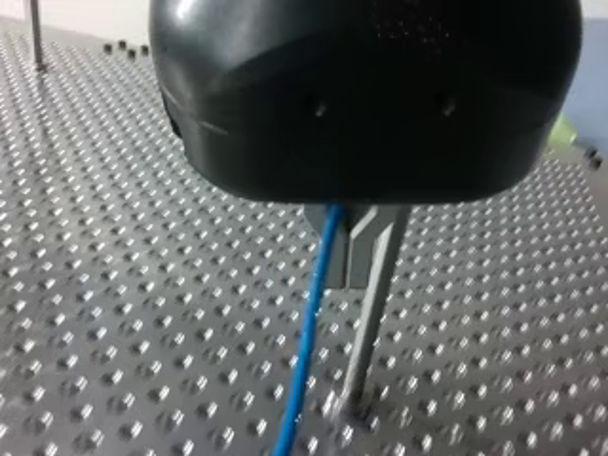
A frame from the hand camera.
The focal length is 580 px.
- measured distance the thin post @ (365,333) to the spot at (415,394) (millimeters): 49
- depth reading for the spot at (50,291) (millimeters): 265
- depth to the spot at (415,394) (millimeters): 240
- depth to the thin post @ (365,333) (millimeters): 210
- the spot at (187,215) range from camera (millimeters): 348
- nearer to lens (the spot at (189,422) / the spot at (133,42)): spot at (189,422)
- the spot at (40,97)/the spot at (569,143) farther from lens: spot at (569,143)
